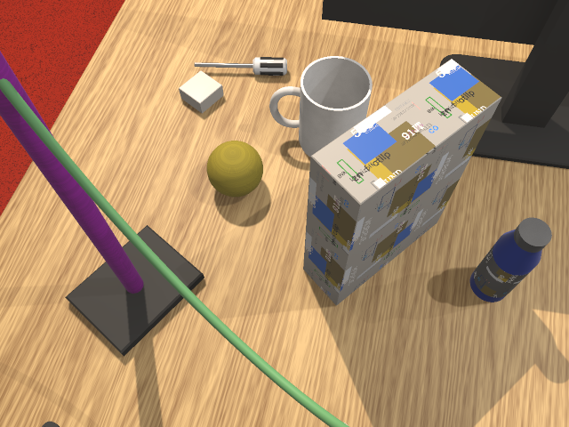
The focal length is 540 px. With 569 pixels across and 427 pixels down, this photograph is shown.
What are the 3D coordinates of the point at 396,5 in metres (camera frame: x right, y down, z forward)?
(0.127, -0.234, 0.611)

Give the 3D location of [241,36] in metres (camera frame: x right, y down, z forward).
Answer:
(-0.063, -0.258, 0.798)

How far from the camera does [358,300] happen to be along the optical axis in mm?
603

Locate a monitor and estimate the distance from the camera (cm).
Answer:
(544, 69), 62.0 cm

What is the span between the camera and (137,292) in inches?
23.30

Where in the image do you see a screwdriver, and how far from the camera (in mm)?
(257, 66), 743 mm

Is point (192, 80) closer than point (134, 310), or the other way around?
point (134, 310)

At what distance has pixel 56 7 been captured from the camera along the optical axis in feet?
6.167

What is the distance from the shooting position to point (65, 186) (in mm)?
401

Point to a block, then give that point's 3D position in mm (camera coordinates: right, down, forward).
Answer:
(201, 92), at (-109, -160, 720)

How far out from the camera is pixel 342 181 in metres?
0.411

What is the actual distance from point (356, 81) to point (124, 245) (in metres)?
0.333

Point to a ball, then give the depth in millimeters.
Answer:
[235, 168], 614 millimeters

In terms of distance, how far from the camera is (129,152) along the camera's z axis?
27.54 inches

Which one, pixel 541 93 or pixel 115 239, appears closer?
pixel 115 239

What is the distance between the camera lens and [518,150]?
2.252 ft

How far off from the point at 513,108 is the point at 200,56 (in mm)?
430

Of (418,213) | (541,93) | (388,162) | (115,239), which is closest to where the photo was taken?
(388,162)

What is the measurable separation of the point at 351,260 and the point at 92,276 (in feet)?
0.959

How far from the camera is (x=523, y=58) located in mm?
776

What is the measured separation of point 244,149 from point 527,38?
348 millimetres
